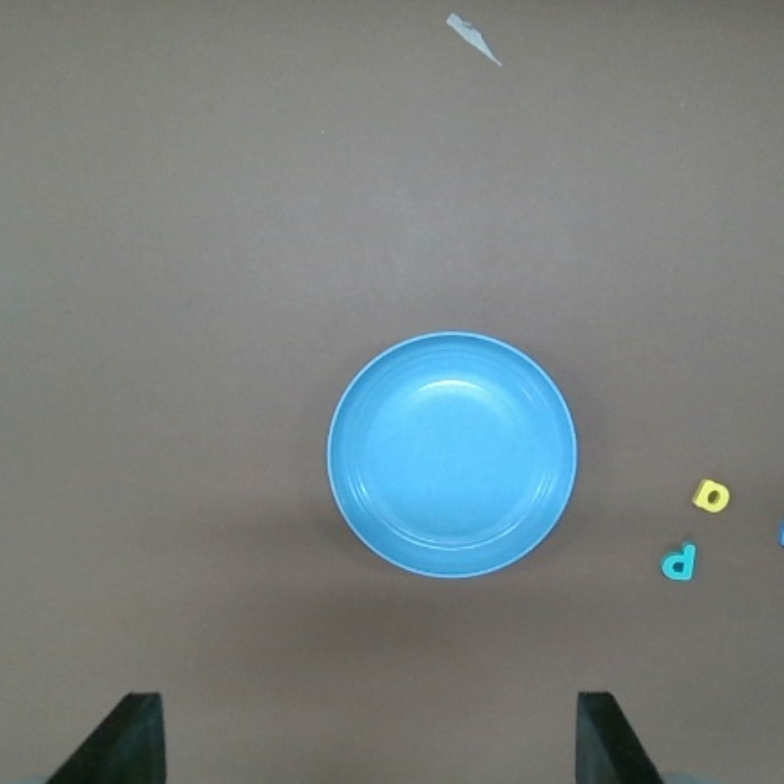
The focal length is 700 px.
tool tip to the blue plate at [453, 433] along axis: 411 millimeters
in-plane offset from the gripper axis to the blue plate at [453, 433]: right by 40 millimeters and up by 34 millimeters
